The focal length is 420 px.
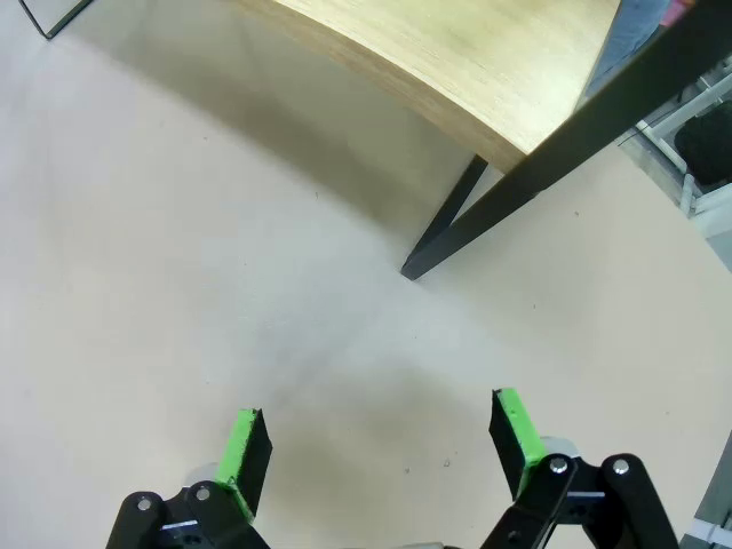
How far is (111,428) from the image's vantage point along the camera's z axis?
0.783ft

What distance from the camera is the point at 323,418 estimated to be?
246 mm

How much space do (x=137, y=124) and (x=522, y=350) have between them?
32.4 cm

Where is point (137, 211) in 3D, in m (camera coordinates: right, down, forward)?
(-0.157, -0.054, 0.265)

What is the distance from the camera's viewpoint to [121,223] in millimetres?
263

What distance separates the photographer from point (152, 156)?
27.2cm

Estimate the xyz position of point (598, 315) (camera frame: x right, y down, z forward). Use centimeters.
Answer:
(16.4, 1.9, 25.3)

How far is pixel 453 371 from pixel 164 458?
0.640ft

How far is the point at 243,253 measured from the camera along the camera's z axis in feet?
0.857

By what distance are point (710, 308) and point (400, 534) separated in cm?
29.7

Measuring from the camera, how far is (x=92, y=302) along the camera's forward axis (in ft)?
0.830

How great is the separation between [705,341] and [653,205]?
11.8cm

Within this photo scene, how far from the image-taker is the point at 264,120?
0.277 metres

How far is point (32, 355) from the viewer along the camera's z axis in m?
0.245

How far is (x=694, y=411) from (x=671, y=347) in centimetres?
6.0

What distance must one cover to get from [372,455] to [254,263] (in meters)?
0.141

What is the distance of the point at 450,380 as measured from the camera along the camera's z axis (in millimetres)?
248

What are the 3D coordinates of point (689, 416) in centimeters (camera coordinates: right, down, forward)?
(25.7, 10.1, 24.0)
